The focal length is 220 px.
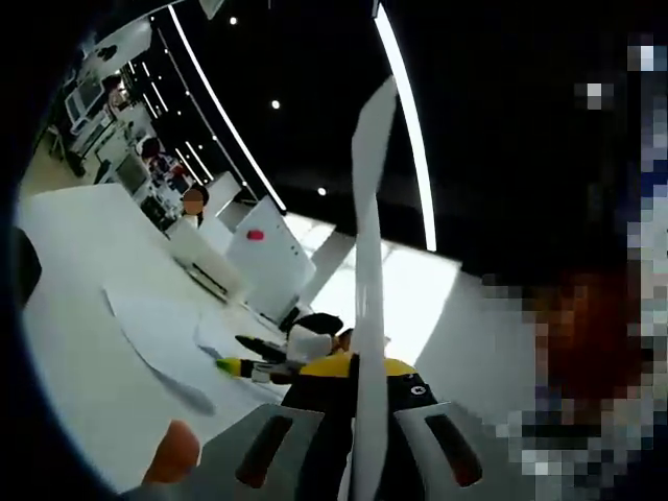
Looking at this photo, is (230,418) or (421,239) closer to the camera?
(230,418)

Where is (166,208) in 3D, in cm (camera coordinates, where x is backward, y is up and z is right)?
(-224.6, 62.4, -266.4)

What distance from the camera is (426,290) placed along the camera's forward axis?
267.6 cm

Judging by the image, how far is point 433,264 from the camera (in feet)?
9.527

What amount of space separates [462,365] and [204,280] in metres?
2.327

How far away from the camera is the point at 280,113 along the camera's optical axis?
2654mm

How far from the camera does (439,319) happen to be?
2335 millimetres

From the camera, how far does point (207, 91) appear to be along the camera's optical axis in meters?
2.826

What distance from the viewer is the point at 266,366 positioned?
0.317 meters

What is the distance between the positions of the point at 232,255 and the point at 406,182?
217.3cm

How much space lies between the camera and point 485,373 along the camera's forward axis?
5.532 ft

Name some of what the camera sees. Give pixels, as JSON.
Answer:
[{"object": "wide white desk", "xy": [73, 271]}]

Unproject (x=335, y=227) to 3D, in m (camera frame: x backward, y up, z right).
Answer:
(-4.205, 0.480, -0.338)

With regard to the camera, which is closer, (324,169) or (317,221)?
(324,169)

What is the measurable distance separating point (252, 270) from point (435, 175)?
2.095m

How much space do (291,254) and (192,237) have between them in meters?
0.967

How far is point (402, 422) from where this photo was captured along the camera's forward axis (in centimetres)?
5.1

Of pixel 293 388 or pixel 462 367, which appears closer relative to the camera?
pixel 293 388
